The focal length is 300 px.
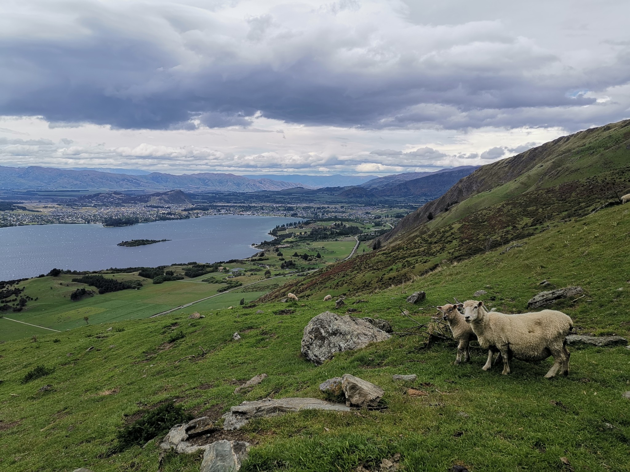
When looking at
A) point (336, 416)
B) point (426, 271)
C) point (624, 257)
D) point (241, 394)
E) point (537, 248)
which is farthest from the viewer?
point (426, 271)

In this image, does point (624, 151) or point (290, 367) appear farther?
point (624, 151)

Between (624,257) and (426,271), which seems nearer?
(624,257)

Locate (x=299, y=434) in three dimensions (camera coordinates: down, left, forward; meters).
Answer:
(5.41, 0.42, 8.11)

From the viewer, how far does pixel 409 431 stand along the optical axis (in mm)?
7578

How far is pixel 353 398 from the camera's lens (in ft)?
31.0

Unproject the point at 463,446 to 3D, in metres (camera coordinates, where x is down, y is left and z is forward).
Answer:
(4.88, -3.45, 6.90)

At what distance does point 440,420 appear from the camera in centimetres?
808

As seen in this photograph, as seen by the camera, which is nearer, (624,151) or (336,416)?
(336,416)

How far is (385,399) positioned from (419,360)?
14.3 ft

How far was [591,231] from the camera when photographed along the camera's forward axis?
83.5 feet

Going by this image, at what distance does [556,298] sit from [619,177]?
199ft

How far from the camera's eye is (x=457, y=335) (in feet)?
40.3

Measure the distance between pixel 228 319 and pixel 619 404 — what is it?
2561 centimetres

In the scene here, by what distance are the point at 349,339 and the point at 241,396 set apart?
6.14 meters

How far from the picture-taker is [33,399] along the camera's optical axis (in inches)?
802

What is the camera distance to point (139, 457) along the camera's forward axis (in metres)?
9.73

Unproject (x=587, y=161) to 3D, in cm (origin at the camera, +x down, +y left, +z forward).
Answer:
(-1856, -6786, 7400)

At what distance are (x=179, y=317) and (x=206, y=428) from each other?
1095 inches

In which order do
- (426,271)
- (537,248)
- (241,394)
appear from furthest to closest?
(426,271) → (537,248) → (241,394)

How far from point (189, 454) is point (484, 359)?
433 inches

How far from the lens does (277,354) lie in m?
18.5

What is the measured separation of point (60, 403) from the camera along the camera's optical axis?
1834 cm
